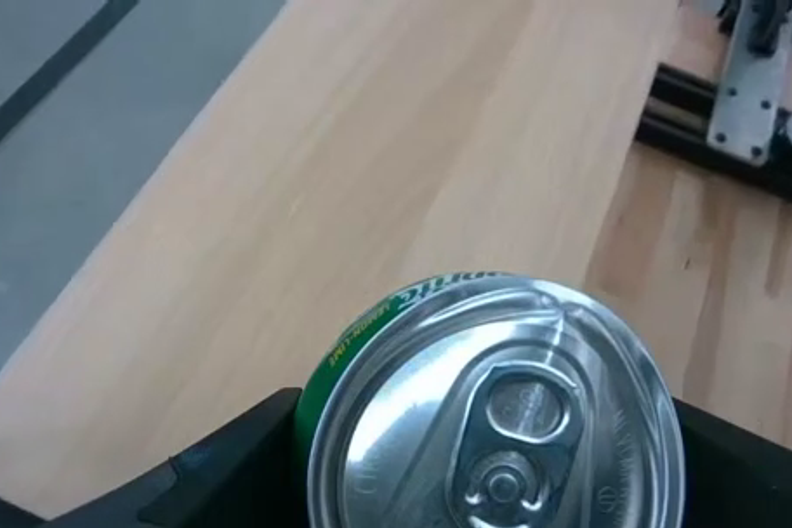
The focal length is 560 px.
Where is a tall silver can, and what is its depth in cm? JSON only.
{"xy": [490, 433], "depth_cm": 7.8}
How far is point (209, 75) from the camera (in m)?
1.525
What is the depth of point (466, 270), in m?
0.251
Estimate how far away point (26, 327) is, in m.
1.227
